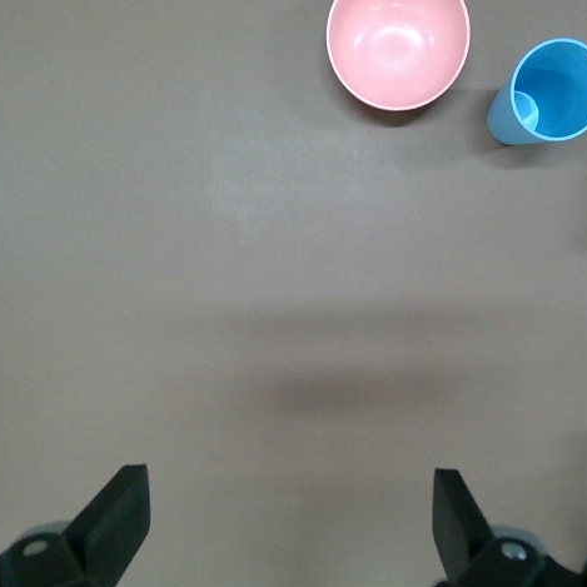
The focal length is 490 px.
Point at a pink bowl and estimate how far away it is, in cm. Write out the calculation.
Position in the image: (397, 53)
Edges: (329, 55), (466, 55)
Apparent span = 466 - 329 = 137 px
Real span ≈ 13.0 cm
Depth = focal length * real span / apparent span = 490 * 13.0 / 137 = 46.5 cm
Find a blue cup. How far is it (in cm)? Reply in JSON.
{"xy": [553, 96], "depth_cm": 47.3}
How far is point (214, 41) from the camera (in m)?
0.503
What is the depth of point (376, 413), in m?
0.565
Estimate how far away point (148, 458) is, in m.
0.575
